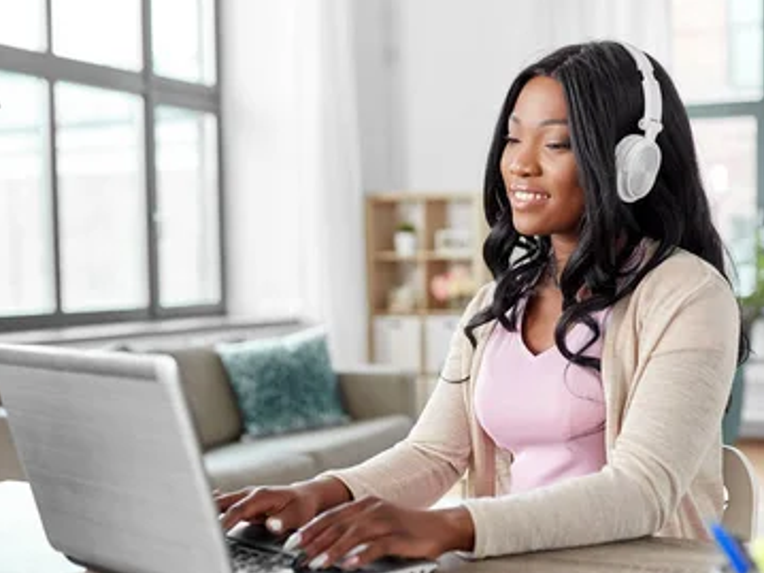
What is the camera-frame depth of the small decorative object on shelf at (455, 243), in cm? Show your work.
Edge pixels: (434, 241), (477, 241)
Real size across the view ≈ 23.0 cm
Size in the image = 477 - 434 = 43 px
Focal length ≈ 1250 px
Distance from the camera = focal length · real size / size in the image = 1250 · 23.0 / 43 = 668.6 cm
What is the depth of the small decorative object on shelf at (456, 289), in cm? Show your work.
Edge pixels: (427, 285), (479, 285)
Real size across the view ≈ 27.0 cm
Size in the image = 479 - 427 = 52 px
Distance from the camera = focal length · real size / size in the image = 1250 · 27.0 / 52 = 649.0 cm
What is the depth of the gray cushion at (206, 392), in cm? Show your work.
Edge pixels: (186, 347), (228, 443)
Real size across the view ≈ 37.3 cm
Size in the image = √((228 - 186)² + (443 - 347)²) = 105 px
Distance from the camera = focal length · real size / size in the image = 1250 · 37.3 / 105 = 444.0 cm
